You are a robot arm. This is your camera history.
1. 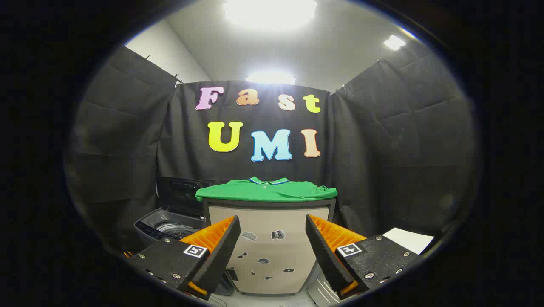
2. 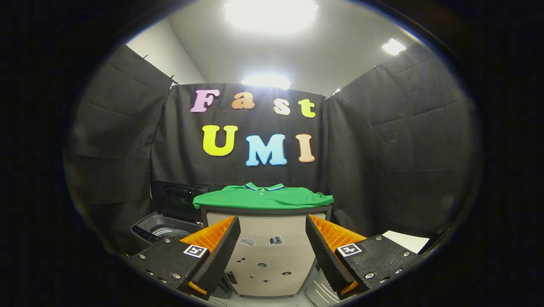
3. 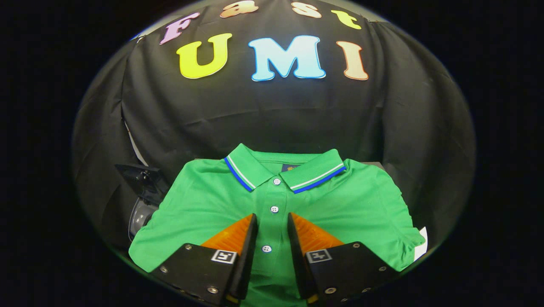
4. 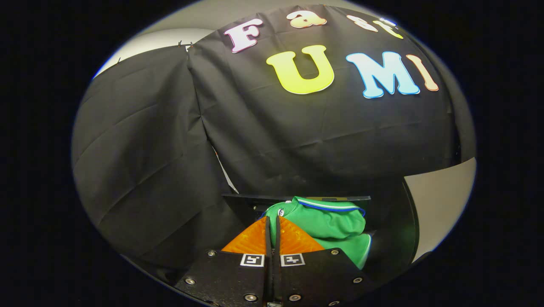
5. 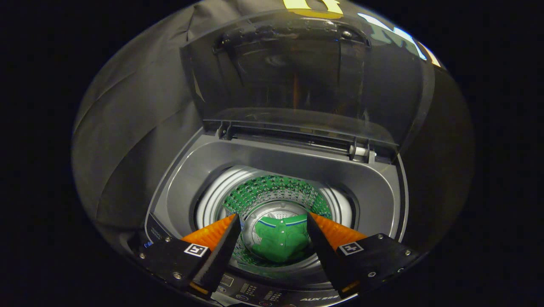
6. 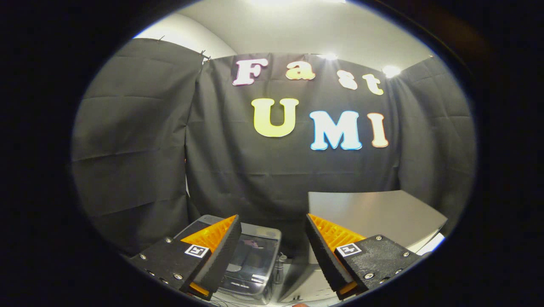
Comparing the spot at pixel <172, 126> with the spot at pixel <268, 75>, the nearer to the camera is the spot at pixel <172, 126>.
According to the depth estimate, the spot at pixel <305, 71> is 86.9 centimeters from the camera.
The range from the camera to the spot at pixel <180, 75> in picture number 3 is 46.8 centimeters.
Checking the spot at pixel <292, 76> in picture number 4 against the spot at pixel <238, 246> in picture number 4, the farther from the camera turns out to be the spot at pixel <292, 76> in picture number 4.
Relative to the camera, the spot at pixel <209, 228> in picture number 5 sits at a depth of 10.2 centimeters.
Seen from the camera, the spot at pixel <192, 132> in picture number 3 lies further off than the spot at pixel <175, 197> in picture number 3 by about 53.7 centimeters.
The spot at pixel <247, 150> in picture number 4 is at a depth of 75.2 centimeters.
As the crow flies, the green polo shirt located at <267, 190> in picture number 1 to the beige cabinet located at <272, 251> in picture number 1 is 23.5 centimeters.
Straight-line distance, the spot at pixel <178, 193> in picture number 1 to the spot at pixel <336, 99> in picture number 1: 157.1 centimeters.
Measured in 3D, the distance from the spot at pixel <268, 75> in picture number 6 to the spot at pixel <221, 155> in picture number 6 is 76.1 centimeters.
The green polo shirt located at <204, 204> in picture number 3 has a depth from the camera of 13.1 centimeters.
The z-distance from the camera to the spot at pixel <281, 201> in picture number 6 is 88.7 centimeters.
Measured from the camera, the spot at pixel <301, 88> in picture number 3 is 58.1 centimeters away.
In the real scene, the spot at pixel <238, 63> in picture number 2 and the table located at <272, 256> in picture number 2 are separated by 261.9 centimeters, point to point.
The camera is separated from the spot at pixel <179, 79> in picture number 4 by 55.7 centimeters.
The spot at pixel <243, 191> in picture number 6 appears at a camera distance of 88.6 centimeters.
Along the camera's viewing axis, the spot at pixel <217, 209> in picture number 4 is 68.9 centimeters out.
